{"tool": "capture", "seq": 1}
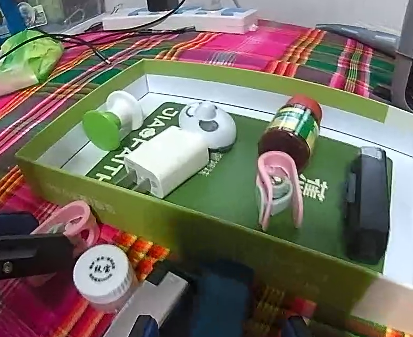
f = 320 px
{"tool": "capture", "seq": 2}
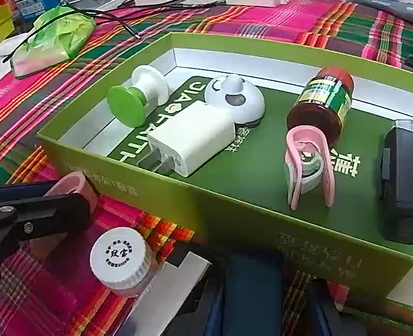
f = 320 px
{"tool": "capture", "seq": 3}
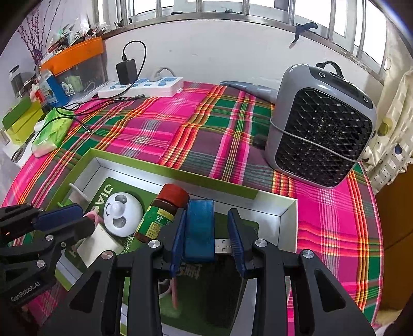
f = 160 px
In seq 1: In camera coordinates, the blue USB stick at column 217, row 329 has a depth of 4 inches.
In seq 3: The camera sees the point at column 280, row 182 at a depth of 7 inches.
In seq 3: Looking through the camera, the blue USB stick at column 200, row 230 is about 4 inches away.
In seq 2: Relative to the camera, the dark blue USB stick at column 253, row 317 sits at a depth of 4 inches.
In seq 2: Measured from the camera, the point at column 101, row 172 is 6 inches away.
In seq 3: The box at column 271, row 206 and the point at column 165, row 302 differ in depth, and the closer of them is the point at column 165, row 302.
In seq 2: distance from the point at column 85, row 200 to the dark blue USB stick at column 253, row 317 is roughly 4 inches
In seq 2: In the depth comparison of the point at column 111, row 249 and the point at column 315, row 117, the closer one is the point at column 111, row 249.
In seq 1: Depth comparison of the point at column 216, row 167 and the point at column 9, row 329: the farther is the point at column 216, row 167.
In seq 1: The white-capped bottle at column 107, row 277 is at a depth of 5 inches.
